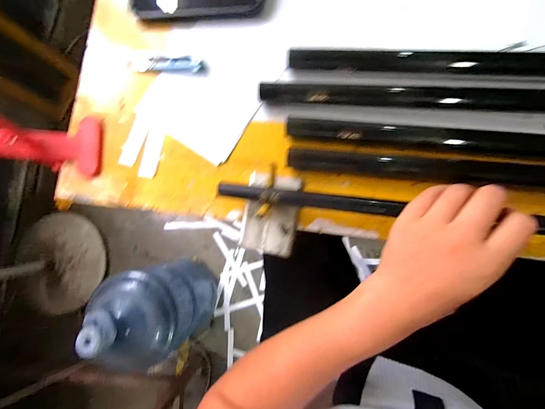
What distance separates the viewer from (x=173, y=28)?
0.325 meters

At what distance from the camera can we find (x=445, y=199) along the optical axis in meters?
0.219

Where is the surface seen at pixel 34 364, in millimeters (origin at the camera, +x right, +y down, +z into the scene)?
(-1071, 719, 1225)

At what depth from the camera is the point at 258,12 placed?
0.314 meters

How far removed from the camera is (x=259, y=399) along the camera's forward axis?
0.262m

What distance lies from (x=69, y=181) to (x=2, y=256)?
1.214 metres

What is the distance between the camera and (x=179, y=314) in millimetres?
718

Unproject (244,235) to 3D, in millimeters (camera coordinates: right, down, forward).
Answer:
(-30, 33, 289)

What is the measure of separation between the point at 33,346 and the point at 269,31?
5.336 ft

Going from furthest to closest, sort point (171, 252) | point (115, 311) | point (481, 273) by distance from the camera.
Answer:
point (171, 252) → point (115, 311) → point (481, 273)

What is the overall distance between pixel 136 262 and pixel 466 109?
3.668 feet

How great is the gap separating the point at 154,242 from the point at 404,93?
999 millimetres

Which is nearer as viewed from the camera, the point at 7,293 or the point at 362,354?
the point at 362,354

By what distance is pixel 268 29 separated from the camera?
31.3cm

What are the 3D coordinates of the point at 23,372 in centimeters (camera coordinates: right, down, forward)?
(-109.1, 73.6, 119.0)

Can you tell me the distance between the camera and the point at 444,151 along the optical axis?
0.278m

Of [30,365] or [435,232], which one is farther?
[30,365]

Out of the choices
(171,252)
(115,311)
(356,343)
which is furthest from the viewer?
(171,252)

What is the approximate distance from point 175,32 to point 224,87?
0.308ft

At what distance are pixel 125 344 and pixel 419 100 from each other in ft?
2.597

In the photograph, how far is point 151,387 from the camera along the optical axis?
3.008 ft

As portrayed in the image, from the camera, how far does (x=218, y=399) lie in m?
0.272

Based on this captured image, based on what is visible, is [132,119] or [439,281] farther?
[132,119]
